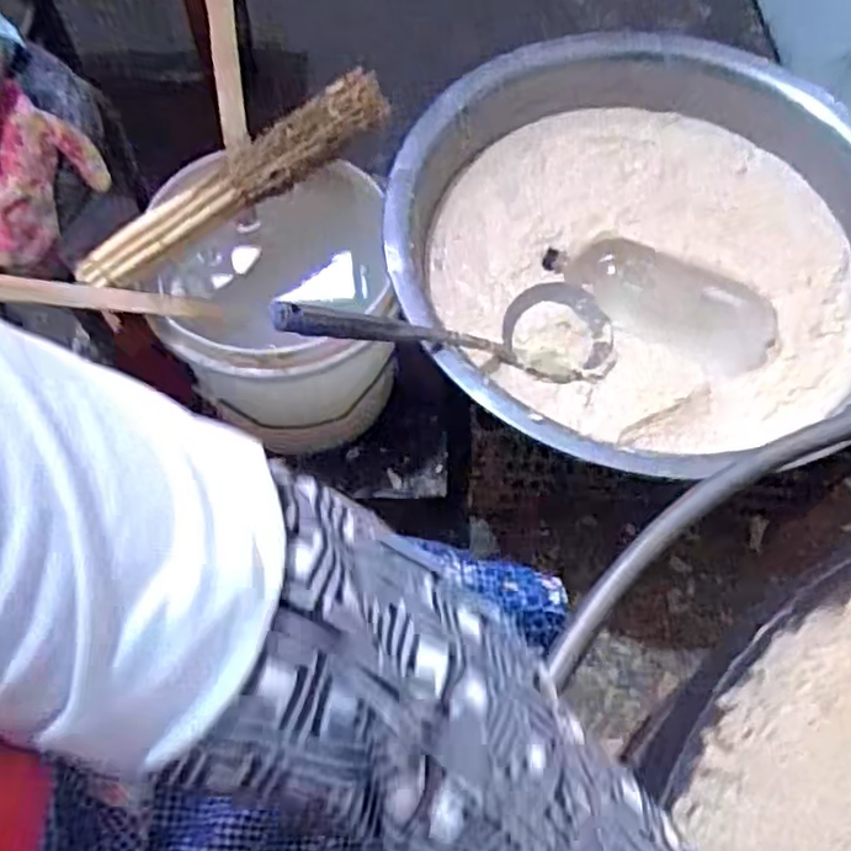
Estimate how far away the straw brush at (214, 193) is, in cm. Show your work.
Opposite edges: (80, 284), (380, 90)
Physical size parallel to the image plane ≈ 34.5 cm
Size in pixels = √((380 − 80)² + (284 − 90)²) = 357 px
Focal length ≈ 800 px
Distance = focal length × physical size / size in pixels = 800 × 34.5 / 357 = 77.3 cm
